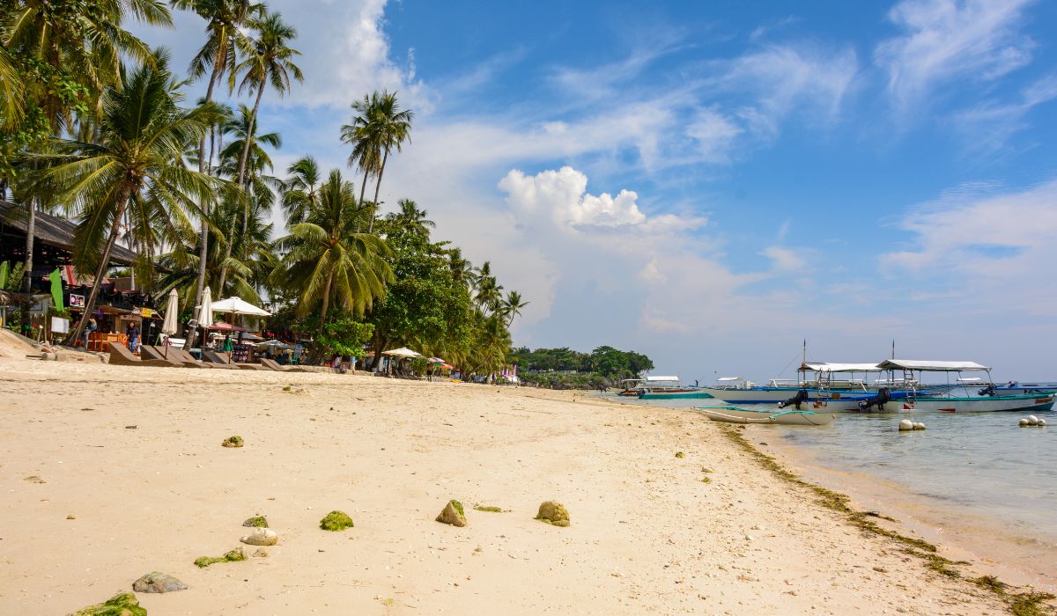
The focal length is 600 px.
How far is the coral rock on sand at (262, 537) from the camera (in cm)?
362.7
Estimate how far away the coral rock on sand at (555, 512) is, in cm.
524.6
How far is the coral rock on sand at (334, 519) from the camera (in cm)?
413.1
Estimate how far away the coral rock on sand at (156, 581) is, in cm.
284.6
